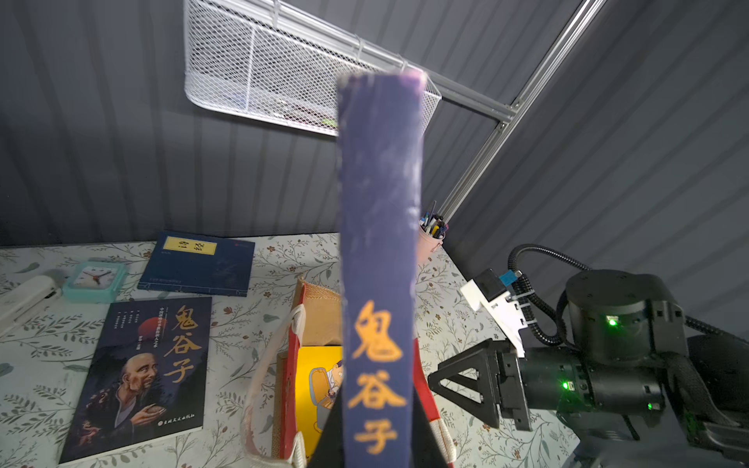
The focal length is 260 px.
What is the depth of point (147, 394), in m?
0.386
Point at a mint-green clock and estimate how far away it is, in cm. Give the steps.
Pixel: (95, 280)
Edges: (94, 303), (95, 261)
Apparent size = sqrt((95 - 94)^2 + (303 - 261)^2) = 42 px
Real size ≈ 6.8 cm
Distance from the camera = focal length * real size / apparent size = 260 * 6.8 / 42 = 42.1 cm
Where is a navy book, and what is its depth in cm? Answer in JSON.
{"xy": [196, 263], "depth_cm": 55.1}
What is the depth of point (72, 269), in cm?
46.3
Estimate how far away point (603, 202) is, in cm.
60.9
